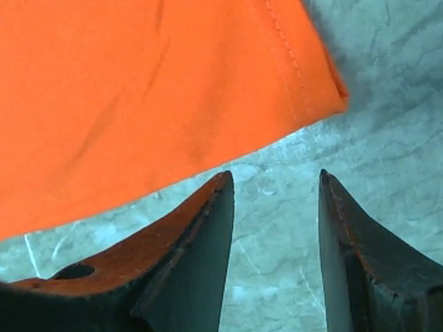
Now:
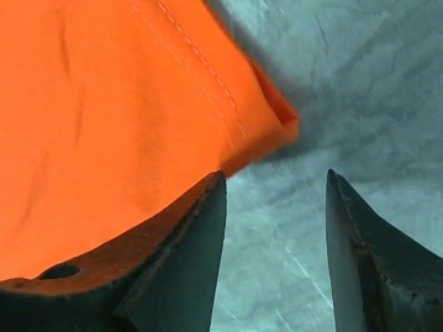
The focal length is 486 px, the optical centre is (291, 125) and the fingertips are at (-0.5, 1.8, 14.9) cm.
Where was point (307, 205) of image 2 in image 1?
[347, 164]
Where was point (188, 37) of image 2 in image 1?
[273, 12]
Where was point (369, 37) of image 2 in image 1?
[425, 15]
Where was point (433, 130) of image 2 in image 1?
out of view
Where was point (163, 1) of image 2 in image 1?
out of view
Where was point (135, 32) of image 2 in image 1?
[229, 2]
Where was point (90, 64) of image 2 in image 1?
[180, 22]
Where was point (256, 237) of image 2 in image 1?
[295, 192]
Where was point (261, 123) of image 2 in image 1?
[320, 93]
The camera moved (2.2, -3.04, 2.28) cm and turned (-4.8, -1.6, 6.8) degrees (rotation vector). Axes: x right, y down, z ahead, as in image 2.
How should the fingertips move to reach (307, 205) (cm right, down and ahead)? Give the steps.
Match in image 1: (347, 164)
Lens distortion: small
Without the rotation = (347, 164) rotated by (4.8, 1.6, -6.8) degrees = (362, 116)
Disparity in y = 116 - 205 = -89 px
Pixels from centre = 116 - 125 = -9 px
Depth = (focal length · move down - pixels from centre · move ahead) / disparity = (486 · (-3.04) - (-9) · 2.28) / (-89) = (-1477.44 - (-20.52)) / (-89) = -1456.92 / (-89) = 16.4 cm
Right of the camera = (x - centre x) · depth / focal length = (307 - 291) · 16.4 / 486 = 0.5 cm
Down from the camera = (y - centre y) · depth / focal length = (205 - 125) · 16.4 / 486 = 2.7 cm
From the fingertips = (right, down, depth) - fingertips = (0.5, 2.7, 16.4) - (-0.5, 1.8, 14.9) = (1.0, 0.9, 1.5) cm
Would closing now pinch that exact spot? maybe
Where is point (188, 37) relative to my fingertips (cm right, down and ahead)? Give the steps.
Match in image 1: (273, 12)
Lens distortion: small
Without the rotation = (273, 12) rotated by (4.8, 1.6, -6.8) degrees = (270, -29)
Disparity in x = 270 - 188 = 82 px
Pixels from centre = 270 - 291 = -21 px
Depth = (focal length · move right - pixels from centre · move ahead) / disparity = (486 · 2.2 - (-21) · 2.28) / 82 = (1069.2 - (-47.88)) / 82 = 1117.08 / 82 = 13.6 cm
Right of the camera = (x - centre x) · depth / focal length = (188 - 291) · 13.6 / 486 = -2.9 cm
Down from the camera = (y - centre y) · depth / focal length = (37 - 125) · 13.6 / 486 = -2.5 cm
From the fingertips = (right, down, depth) - fingertips = (-2.9, -2.5, 13.6) - (-0.5, 1.8, 14.9) = (-2.4, -4.3, -1.3) cm
Would closing now pinch that exact spot? no
